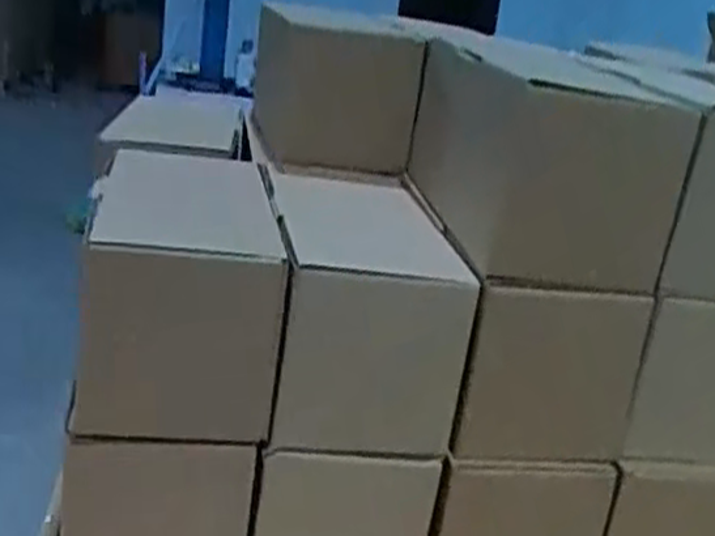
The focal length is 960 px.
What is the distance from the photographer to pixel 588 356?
0.484 meters

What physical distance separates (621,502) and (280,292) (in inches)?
8.76

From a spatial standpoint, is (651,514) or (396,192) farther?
(396,192)

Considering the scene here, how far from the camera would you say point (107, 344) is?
50.8 cm

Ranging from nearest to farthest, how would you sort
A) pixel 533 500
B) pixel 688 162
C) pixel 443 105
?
pixel 688 162
pixel 533 500
pixel 443 105

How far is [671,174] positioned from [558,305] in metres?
0.084

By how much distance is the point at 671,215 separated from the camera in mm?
476

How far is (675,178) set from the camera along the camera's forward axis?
46.6cm

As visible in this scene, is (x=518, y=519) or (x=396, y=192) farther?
(x=396, y=192)

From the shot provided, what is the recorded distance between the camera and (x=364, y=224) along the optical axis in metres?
0.643

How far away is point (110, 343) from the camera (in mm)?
505

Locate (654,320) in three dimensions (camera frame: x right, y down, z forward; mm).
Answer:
(152, 27, 490)

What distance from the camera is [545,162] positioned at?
0.469m

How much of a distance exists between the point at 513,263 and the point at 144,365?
209 millimetres

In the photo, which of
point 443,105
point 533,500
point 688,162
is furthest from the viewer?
point 443,105

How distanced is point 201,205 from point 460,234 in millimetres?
345

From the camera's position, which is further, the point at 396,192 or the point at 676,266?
the point at 396,192

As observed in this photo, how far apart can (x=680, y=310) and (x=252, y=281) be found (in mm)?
221

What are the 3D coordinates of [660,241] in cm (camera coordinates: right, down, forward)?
(15.4, -1.4, 48.6)

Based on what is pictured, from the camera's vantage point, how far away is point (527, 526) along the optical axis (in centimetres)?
51.7

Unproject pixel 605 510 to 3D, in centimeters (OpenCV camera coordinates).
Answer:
(13.5, 13.2, 51.9)

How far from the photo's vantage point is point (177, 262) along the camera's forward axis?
42.9 cm

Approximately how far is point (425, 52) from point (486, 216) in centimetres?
20.7
